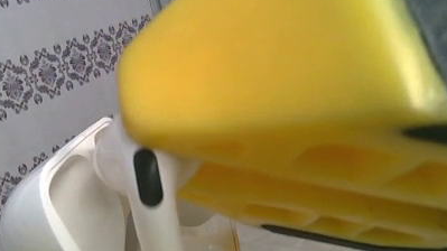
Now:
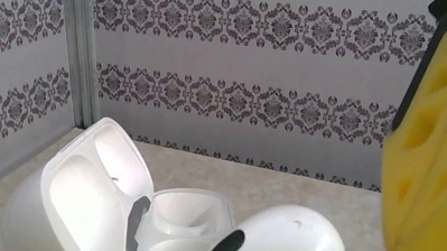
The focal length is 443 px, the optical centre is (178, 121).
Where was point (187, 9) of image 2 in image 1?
hidden
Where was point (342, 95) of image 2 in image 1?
out of view
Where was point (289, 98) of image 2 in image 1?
hidden
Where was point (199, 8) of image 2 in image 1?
hidden
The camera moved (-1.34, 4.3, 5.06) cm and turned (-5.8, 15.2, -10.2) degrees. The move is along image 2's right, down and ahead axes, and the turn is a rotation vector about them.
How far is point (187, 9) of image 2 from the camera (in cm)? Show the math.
In image 1: hidden, so can't triangulate
Depth by eye ≈ 70.9 cm
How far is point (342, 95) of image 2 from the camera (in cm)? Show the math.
In image 1: out of view, so can't triangulate
Depth by eye ≈ 65.9 cm
